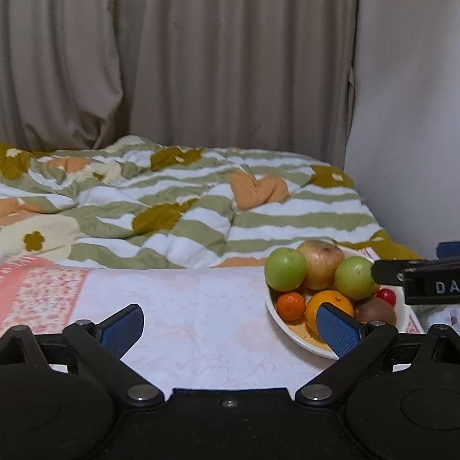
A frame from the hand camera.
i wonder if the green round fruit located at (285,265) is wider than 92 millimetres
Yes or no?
no

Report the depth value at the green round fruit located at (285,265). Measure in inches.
around 13.5 inches

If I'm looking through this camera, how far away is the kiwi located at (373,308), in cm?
around 32.4 centimetres

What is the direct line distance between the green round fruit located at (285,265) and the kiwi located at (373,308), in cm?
around 12.3 centimetres

